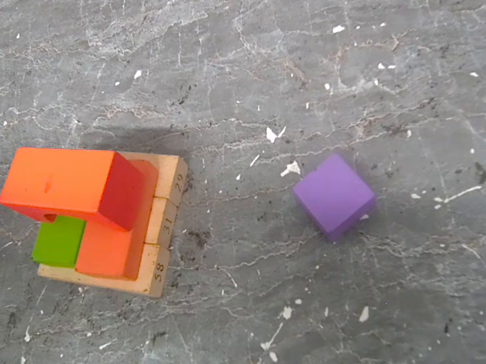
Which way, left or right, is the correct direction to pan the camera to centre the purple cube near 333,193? Right.
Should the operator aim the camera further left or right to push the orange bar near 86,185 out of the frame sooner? Right.
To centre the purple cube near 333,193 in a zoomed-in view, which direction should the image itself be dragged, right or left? Left.
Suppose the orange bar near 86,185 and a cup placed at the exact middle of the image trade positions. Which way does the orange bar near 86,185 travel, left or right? Right.
